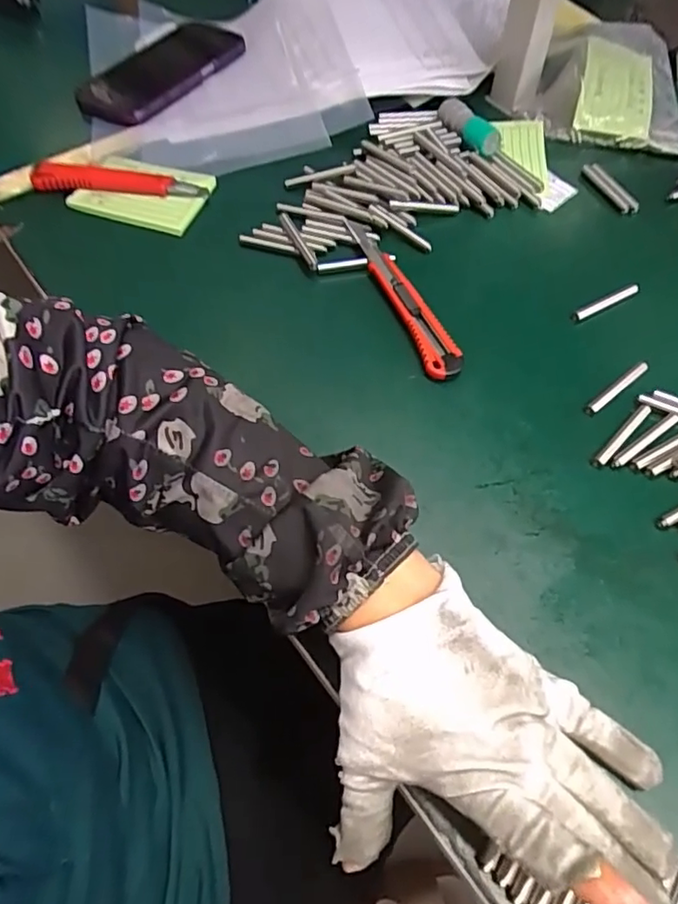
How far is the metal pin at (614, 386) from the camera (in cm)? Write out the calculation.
Opposite edges: (587, 413), (647, 363)
Physical size across the line of sight: about 5.1 cm
Size in pixels = sqrt((647 - 587)^2 + (413 - 363)^2) = 78 px
Focal length: about 580 px
Distance from the camera = focal length * physical size / size in pixels = 580 * 5.1 / 78 = 37.9 cm
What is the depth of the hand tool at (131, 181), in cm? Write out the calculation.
Opposite edges: (31, 183), (208, 190)
Physical size across the line of sight: about 13.9 cm
Size in pixels = sqrt((208 - 31)^2 + (190 - 183)^2) = 177 px
Distance from the camera = focal length * physical size / size in pixels = 580 * 13.9 / 177 = 45.5 cm
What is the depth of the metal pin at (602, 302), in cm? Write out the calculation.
Opposite edges: (572, 319), (639, 286)
Physical size across the line of sight: about 5.3 cm
Size in pixels = sqrt((639 - 572)^2 + (319 - 286)^2) = 75 px
Distance from the camera = focal length * physical size / size in pixels = 580 * 5.3 / 75 = 41.0 cm
